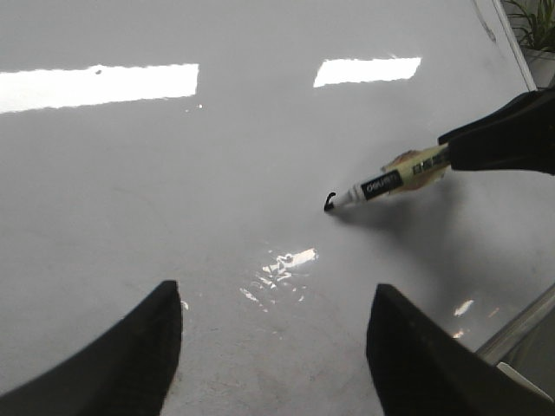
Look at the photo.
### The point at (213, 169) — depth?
It's 27.3 cm away.

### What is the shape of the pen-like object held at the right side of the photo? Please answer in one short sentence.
It is long and cylindrical, narrowing to a tip at one end.

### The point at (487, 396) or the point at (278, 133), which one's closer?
The point at (487, 396) is the nearer one.

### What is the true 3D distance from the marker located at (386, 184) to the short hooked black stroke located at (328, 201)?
It's about 4.5 cm.

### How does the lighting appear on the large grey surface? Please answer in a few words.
Bright, glaring reflections of light.

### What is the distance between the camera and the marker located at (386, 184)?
Approximately 30.1 cm.

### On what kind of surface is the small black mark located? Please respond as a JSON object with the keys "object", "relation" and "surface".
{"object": "small black mark", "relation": "on", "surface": "glossy grey surface"}

